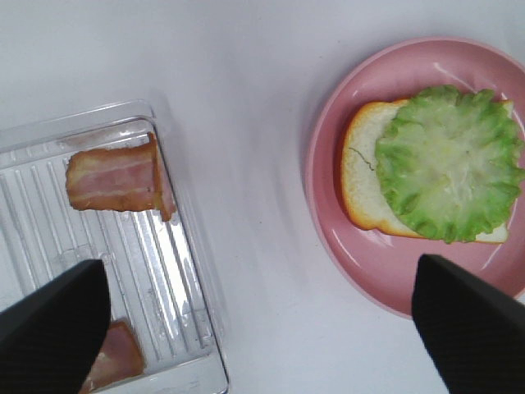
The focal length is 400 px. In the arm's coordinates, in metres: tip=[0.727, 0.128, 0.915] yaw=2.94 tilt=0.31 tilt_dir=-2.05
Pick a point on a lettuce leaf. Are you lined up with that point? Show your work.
Lettuce leaf: at (449, 149)
Spot straight below the gripper: (233, 204)
Gap right in the image ≈ 0.155 m
Gap up in the image ≈ 0.044 m
Image right, in the arm's axes = (cos(yaw), sin(yaw)) = (cos(2.94), sin(2.94)) = (-0.980, 0.200)
Image up, in the arm's axes = (-sin(yaw), cos(yaw)) = (-0.200, -0.980)
Move = gap right × image right + gap up × image up = 0.155 × (-0.980, 0.200) + 0.044 × (-0.200, -0.980) = (-0.161, -0.012) m
Target = tip + move = (0.727, 0.128) + (-0.161, -0.012) = (0.566, 0.116) m
Distance to move = √((-0.161)² + (-0.012)²) = 0.161 m
Lined up (within 0.02 m)? 0.161 ≥ 0.02, so no
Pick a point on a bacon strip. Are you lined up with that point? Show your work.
Bacon strip: at (123, 178)
Spot straight below the gripper: (233, 204)
Gap right in the image ≈ -0.078 m
Gap up in the image ≈ 0.020 m
Image right, in the arm's axes = (cos(yaw), sin(yaw)) = (cos(2.94), sin(2.94)) = (-0.980, 0.200)
Image up, in the arm's axes = (-sin(yaw), cos(yaw)) = (-0.200, -0.980)
Move = gap right × image right + gap up × image up = -0.078 × (-0.980, 0.200) + 0.020 × (-0.200, -0.980) = (0.072, -0.035) m
Target = tip + move = (0.727, 0.128) + (0.072, -0.035) = (0.799, 0.093) m
Distance to move = √(0.072² + (-0.035)²) = 0.080 m
Lined up (within 0.02 m)? 0.080 ≥ 0.02, so no
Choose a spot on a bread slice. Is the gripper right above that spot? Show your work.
Bread slice: at (369, 211)
Spot straight below the gripper: (233, 204)
Gap right in the image ≈ 0.098 m
Gap up in the image ≈ -0.001 m
Image right, in the arm's axes = (cos(yaw), sin(yaw)) = (cos(2.94), sin(2.94)) = (-0.980, 0.200)
Image up, in the arm's axes = (-sin(yaw), cos(yaw)) = (-0.200, -0.980)
Move = gap right × image right + gap up × image up = 0.098 × (-0.980, 0.200) + (-0.001) × (-0.200, -0.980) = (-0.096, 0.021) m
Target = tip + move = (0.727, 0.128) + (-0.096, 0.021) = (0.631, 0.149) m
Distance to move = √((-0.096)² + 0.021²) = 0.098 m
Lined up (within 0.02 m)? 0.098 ≥ 0.02, so no
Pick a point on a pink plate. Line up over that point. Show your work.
Pink plate: at (378, 262)
Spot straight below the gripper: (233, 204)
Gap right in the image ≈ 0.113 m
Gap up in the image ≈ -0.044 m
Image right, in the arm's axes = (cos(yaw), sin(yaw)) = (cos(2.94), sin(2.94)) = (-0.980, 0.200)
Image up, in the arm's axes = (-sin(yaw), cos(yaw)) = (-0.200, -0.980)
Move = gap right × image right + gap up × image up = 0.113 × (-0.980, 0.200) + (-0.044) × (-0.200, -0.980) = (-0.102, 0.066) m
Target = tip + move = (0.727, 0.128) + (-0.102, 0.066) = (0.625, 0.194) m
Distance to move = √((-0.102)² + 0.066²) = 0.121 m
Lined up before the move (within 0.02 m)? 0.121 ≥ 0.02, so no
